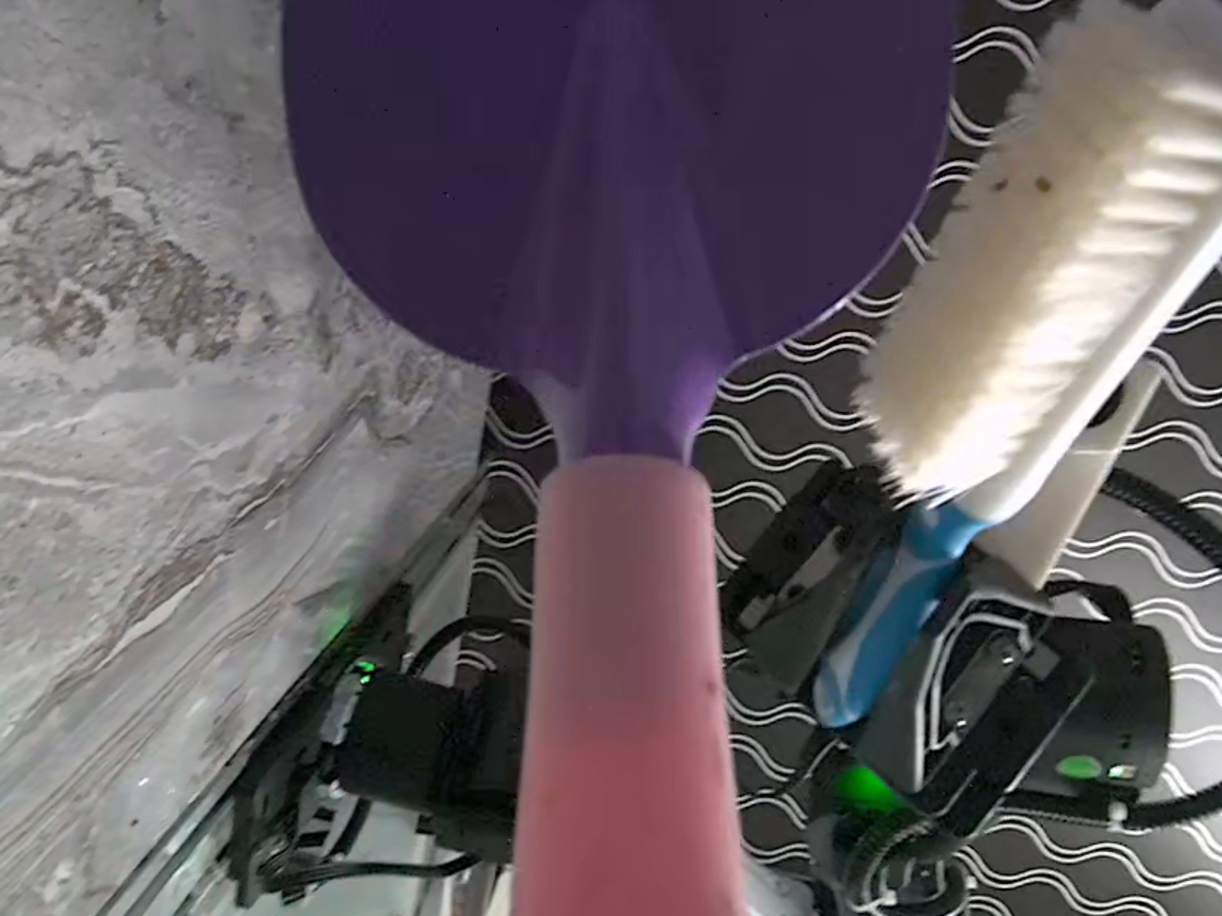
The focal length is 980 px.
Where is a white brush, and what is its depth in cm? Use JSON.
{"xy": [1087, 233], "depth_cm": 15.1}
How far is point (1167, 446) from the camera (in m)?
0.711
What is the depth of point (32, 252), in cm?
22.2
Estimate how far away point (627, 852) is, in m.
0.078
